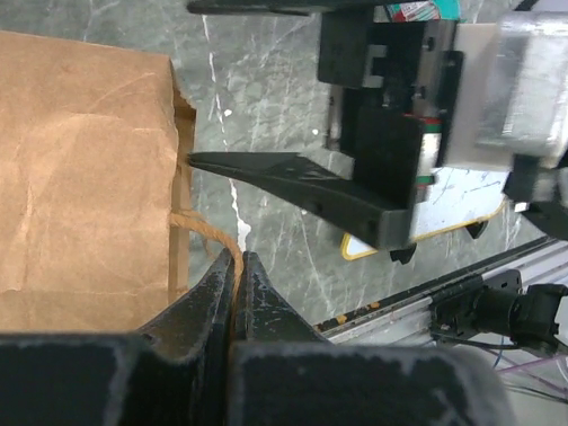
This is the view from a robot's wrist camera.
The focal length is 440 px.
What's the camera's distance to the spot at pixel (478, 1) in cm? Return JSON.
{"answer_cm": 67.4}
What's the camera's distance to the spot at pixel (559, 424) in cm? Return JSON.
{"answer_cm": 89.1}
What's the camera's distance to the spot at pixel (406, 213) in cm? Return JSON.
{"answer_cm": 19.8}
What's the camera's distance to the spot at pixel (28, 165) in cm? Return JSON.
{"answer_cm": 16.0}
